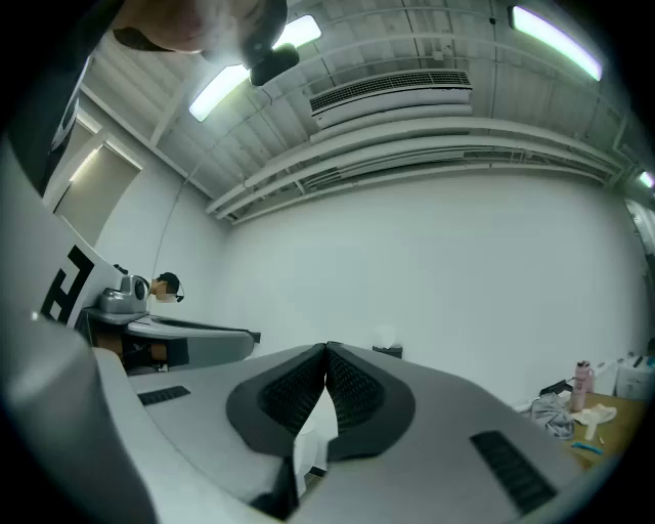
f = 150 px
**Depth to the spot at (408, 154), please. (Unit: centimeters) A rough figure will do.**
Around 113 cm.

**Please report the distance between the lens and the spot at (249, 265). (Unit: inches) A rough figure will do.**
Roughly 64 in from the viewpoint.

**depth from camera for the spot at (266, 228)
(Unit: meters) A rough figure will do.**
Approximately 1.78 m.

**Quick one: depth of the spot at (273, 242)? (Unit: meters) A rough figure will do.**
Maybe 1.62 m.

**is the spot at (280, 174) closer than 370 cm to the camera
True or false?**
True.

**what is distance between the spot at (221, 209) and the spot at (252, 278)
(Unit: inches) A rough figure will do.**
It comes to 50 in.

